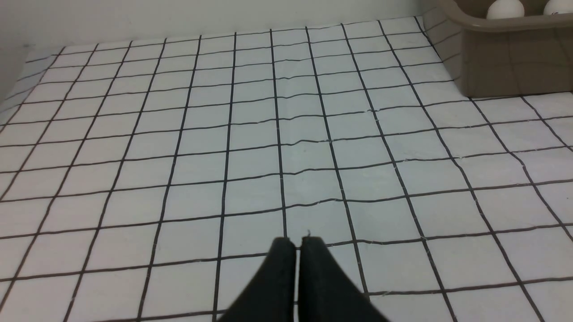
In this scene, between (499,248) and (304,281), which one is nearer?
(304,281)

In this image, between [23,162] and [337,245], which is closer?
[337,245]

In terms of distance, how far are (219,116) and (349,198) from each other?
0.167m

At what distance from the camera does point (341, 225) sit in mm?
290

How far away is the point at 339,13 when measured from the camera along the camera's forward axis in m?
0.537

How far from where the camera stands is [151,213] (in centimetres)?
31.1

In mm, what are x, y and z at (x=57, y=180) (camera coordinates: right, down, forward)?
(-196, 12, 344)

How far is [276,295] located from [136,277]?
0.713 feet

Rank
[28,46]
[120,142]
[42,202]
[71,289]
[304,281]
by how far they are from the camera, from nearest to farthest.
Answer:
1. [304,281]
2. [71,289]
3. [42,202]
4. [120,142]
5. [28,46]

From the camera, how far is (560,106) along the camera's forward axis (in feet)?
1.218

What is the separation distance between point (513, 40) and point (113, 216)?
36.8cm

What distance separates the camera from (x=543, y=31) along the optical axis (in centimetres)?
34.7

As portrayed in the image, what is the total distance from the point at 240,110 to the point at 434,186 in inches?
7.98

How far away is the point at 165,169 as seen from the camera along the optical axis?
1.145 ft

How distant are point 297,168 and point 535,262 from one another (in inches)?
7.06

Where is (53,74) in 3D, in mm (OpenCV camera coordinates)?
(-284, -110, 491)

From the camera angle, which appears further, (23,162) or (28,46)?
(28,46)

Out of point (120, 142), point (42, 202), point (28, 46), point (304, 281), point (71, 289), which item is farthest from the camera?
point (28, 46)

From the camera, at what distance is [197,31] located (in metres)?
0.550

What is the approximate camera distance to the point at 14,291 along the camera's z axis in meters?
0.266

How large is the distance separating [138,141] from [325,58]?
9.06 inches

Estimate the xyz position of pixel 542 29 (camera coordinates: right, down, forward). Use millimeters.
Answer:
(216, -117, 345)

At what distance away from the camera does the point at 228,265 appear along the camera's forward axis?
272mm
